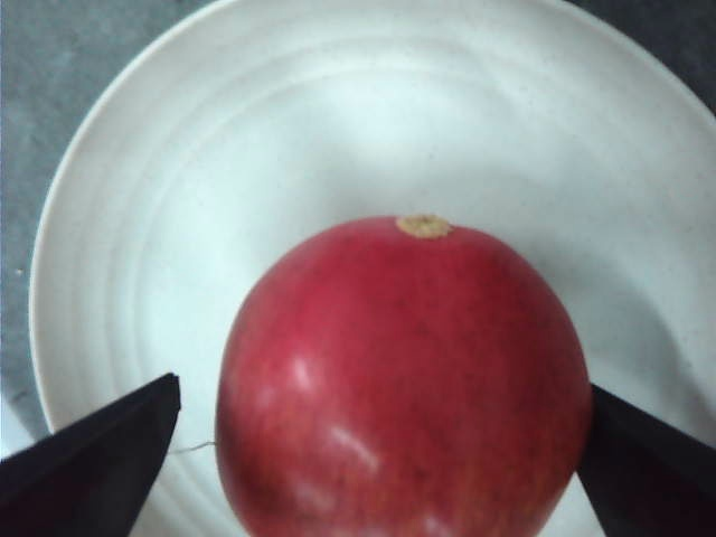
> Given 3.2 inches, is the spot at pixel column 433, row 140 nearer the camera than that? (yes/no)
no
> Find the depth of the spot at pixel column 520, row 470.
Estimated at 81 millimeters.
